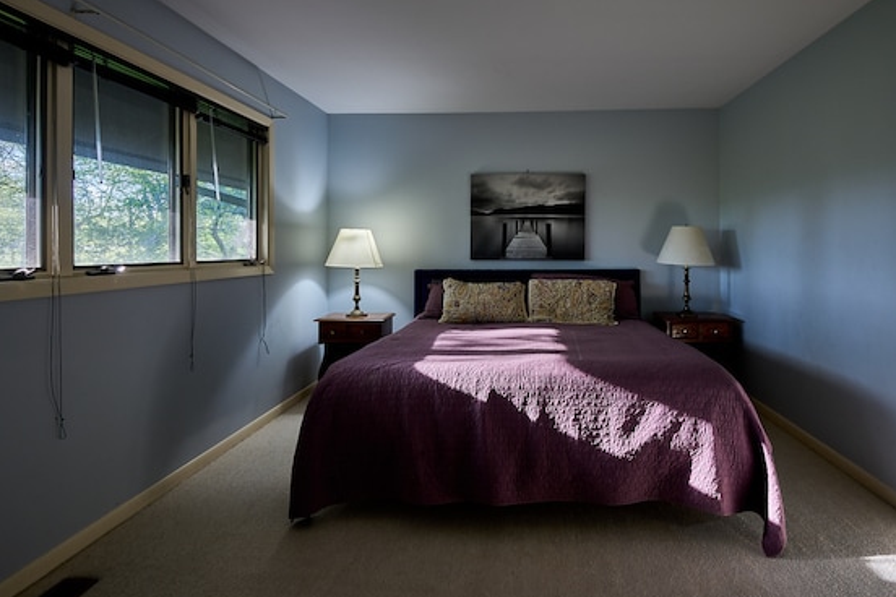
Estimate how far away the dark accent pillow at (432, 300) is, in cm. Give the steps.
Edge pixels: (441, 280), (425, 319)
Actual size ≈ 32.8 cm
Size in the image = √((441 - 425)² + (319 - 280)²) = 42 px
Focal length ≈ 560 px
Depth = focal length × actual size / size in the image = 560 × 32.8 / 42 = 437.3 cm
